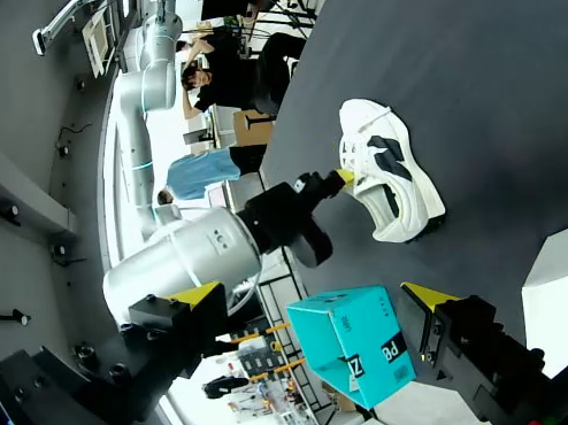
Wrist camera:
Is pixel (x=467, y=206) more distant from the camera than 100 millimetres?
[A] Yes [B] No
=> [A]
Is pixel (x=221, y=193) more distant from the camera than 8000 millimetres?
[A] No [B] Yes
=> [A]
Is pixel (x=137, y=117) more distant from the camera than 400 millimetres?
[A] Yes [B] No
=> [A]
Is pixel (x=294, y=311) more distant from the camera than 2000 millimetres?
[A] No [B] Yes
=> [A]
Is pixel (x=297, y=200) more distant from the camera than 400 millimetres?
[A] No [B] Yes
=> [A]
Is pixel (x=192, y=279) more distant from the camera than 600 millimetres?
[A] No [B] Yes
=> [A]
